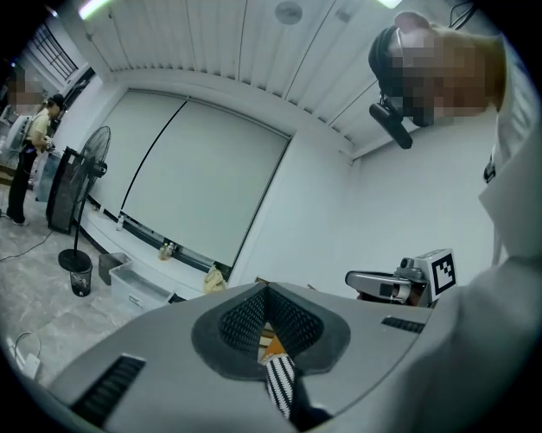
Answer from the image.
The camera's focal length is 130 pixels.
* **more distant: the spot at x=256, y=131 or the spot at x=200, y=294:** The spot at x=256, y=131
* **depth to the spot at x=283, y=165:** 5.1ft
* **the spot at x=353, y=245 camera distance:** 4.3ft
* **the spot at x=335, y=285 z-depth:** 4.2ft
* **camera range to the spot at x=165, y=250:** 4.1ft
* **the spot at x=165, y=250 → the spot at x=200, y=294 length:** 2.1ft
